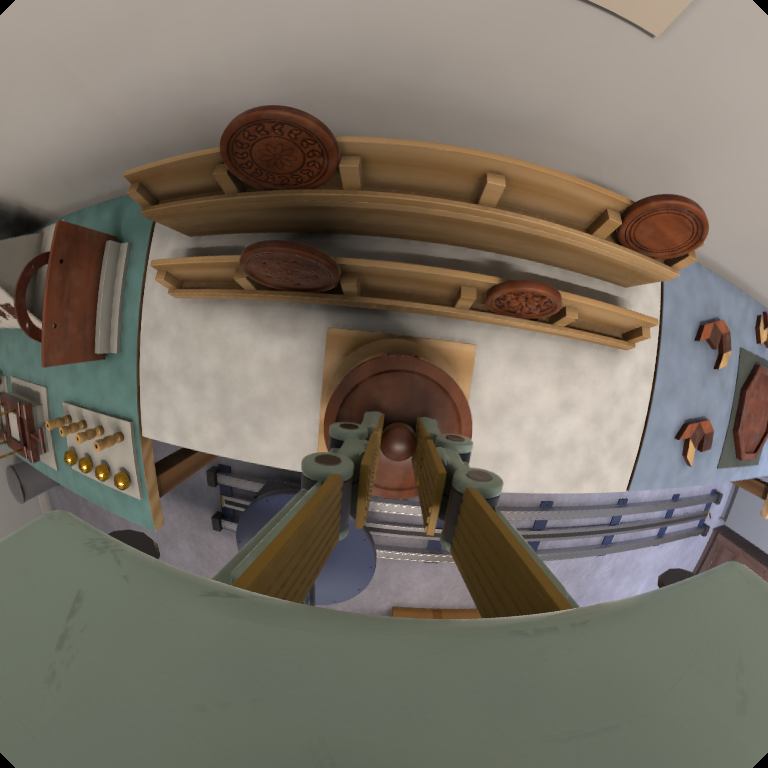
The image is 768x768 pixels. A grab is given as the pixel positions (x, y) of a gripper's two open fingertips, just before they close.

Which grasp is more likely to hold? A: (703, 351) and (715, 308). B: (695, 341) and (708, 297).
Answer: A

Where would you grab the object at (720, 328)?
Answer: [[709, 354], [721, 316]]

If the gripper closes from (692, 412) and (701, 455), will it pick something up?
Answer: Yes

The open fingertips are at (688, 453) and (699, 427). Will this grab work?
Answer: No

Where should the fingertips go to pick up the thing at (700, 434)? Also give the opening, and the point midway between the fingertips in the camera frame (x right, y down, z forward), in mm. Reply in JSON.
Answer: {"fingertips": [[683, 469], [702, 412]], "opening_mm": 90, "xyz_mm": [463, 86, 315]}

